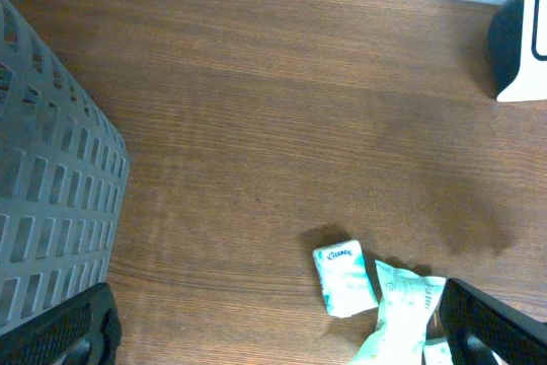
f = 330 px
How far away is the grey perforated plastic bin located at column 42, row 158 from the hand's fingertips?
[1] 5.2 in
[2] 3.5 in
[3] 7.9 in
3
